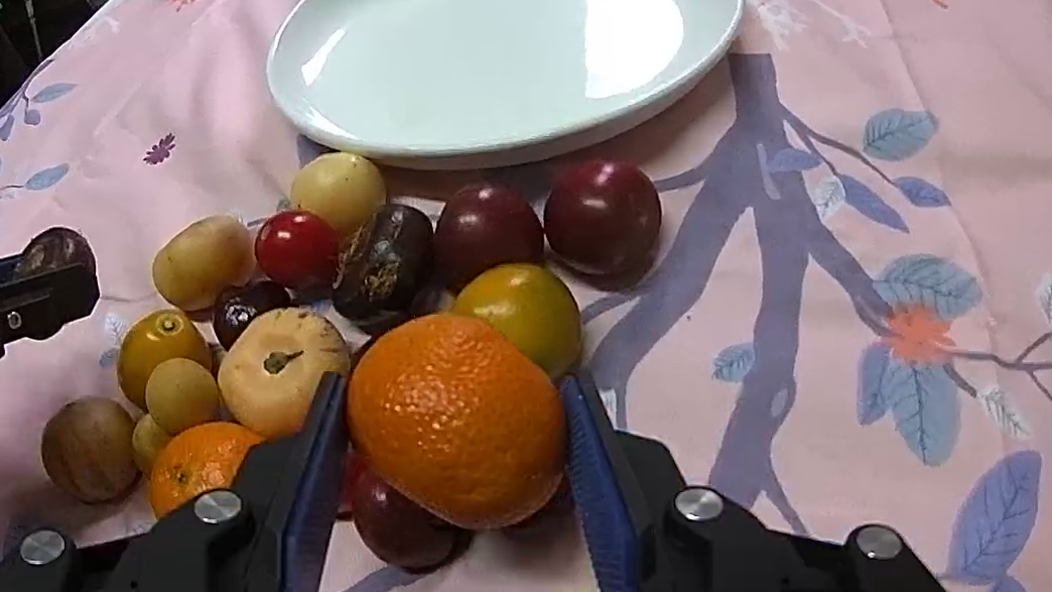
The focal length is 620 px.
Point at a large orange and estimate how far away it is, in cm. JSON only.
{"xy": [448, 411], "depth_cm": 10.6}
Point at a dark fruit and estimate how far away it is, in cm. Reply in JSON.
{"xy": [606, 216], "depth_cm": 19.9}
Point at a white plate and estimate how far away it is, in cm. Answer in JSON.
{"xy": [510, 34], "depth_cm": 33.3}
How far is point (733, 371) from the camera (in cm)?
18.0
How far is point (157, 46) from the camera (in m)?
0.47
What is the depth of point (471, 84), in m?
0.31
